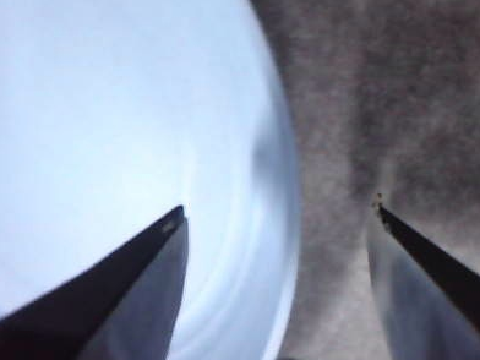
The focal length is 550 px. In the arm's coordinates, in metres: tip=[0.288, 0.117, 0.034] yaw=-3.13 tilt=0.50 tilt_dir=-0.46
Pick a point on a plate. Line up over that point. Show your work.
Plate: at (37, 91)
Going straight down, the gripper lands at: (327, 210)
Gap right in the image ≈ -0.088 m
Gap up in the image ≈ 0.029 m
Image right, in the arm's axes = (cos(yaw), sin(yaw)) = (cos(-3.13), sin(-3.13)) = (-1.000, -0.012)
Image up, in the arm's axes = (-sin(yaw), cos(yaw)) = (0.012, -1.000)
Move = gap right × image right + gap up × image up = -0.088 × (-1.000, -0.012) + 0.029 × (0.012, -1.000) = (0.088, -0.028) m
Target = tip + move = (0.288, 0.117) + (0.088, -0.028) = (0.376, 0.089) m
Length of the move = √(0.088² + (-0.028)²) = 0.092 m
Already lined up (within 0.02 m)? 0.092 ≥ 0.02, so no
